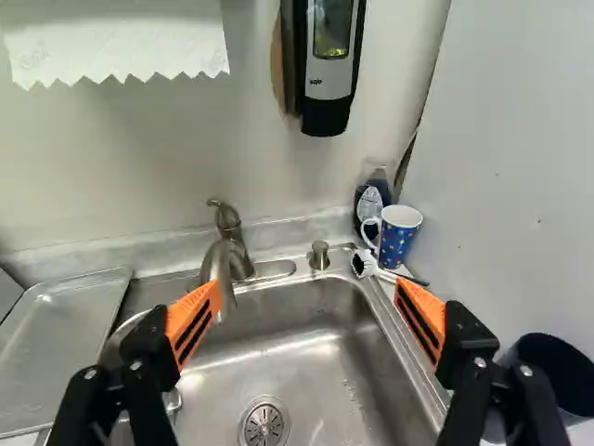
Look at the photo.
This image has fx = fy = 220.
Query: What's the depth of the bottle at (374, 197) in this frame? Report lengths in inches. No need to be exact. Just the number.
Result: 21
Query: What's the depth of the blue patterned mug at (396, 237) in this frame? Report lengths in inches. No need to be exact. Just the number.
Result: 19
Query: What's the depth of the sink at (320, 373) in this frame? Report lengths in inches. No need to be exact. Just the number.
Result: 22
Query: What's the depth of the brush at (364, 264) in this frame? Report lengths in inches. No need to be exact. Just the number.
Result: 20
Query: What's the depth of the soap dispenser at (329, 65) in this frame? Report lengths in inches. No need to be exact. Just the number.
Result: 13
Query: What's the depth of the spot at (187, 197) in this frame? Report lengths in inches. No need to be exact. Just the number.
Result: 20
